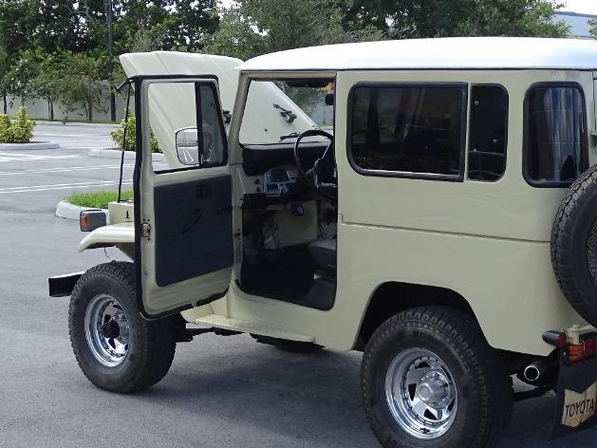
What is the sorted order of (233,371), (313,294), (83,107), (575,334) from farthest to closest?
(83,107) → (233,371) → (313,294) → (575,334)

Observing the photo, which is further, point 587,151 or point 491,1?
point 491,1

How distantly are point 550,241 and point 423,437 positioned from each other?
1.31m

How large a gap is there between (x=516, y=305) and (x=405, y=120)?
1.17 metres

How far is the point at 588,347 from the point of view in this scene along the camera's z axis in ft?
17.0

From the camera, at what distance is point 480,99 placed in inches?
214

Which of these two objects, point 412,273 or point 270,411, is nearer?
point 412,273

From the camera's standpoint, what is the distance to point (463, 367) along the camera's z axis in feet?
17.7

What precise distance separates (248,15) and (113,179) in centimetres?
574

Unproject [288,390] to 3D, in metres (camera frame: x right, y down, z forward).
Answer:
(-0.07, 1.11, 7.30)

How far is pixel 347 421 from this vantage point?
6.58 meters

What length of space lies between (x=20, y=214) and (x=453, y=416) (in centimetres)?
1243

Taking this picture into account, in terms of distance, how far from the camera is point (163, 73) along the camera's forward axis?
702 cm

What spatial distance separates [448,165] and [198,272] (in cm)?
174

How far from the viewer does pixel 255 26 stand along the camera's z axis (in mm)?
26586

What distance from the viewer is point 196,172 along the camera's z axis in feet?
21.6

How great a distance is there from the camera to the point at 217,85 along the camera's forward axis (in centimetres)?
671

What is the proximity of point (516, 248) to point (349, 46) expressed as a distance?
62.3 inches

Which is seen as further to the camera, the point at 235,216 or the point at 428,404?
the point at 235,216

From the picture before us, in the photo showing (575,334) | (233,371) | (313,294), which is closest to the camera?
(575,334)

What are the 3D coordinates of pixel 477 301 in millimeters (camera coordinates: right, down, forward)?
(899, 388, 5435)

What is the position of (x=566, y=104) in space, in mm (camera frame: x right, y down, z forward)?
(1281, -573, 5186)

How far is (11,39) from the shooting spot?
216ft
